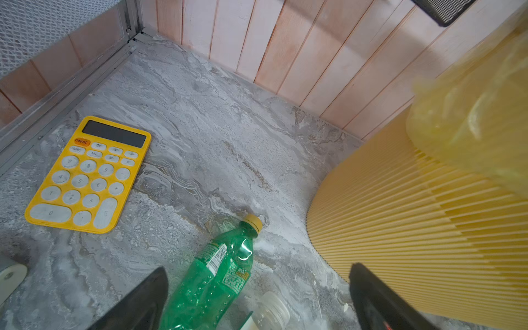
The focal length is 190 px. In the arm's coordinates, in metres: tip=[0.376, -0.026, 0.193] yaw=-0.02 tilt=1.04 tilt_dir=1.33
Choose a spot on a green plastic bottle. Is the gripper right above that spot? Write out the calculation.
Green plastic bottle: pixel (219, 273)
Where the gripper would land: (212, 283)
Error right in the picture ≈ 0.008 m
Error up in the picture ≈ 0.010 m
Picture right, in the arm's axes = (cos(yaw), sin(yaw)) = (cos(-0.02), sin(-0.02)) = (1.000, -0.020)
Picture up, in the arm's axes = (-sin(yaw), cos(yaw)) = (0.020, 1.000)
Move = error right * picture right + error up * picture up = 0.008 * (1.000, -0.020) + 0.010 * (0.020, 1.000) = (0.008, 0.010) m
New position = tip + move = (0.376, -0.026) + (0.008, 0.010) = (0.384, -0.016) m
Distance to move = sqrt(0.008^2 + 0.010^2) = 0.013 m
Lined up (within 0.02 m)? 0.013 < 0.02, so yes
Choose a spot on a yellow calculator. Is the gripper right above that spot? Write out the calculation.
Yellow calculator: pixel (79, 198)
Where the gripper would land: (212, 283)
Error right in the picture ≈ -0.163 m
Error up in the picture ≈ 0.083 m
Picture right, in the arm's axes = (cos(yaw), sin(yaw)) = (cos(-0.02), sin(-0.02)) = (1.000, -0.020)
Picture up, in the arm's axes = (-sin(yaw), cos(yaw)) = (0.020, 1.000)
Move = error right * picture right + error up * picture up = -0.163 * (1.000, -0.020) + 0.083 * (0.020, 1.000) = (-0.161, 0.086) m
New position = tip + move = (0.376, -0.026) + (-0.161, 0.086) = (0.215, 0.060) m
Distance to move = sqrt((-0.161)^2 + 0.086^2) = 0.183 m
Lined up (within 0.02 m)? 0.183 >= 0.02, so no
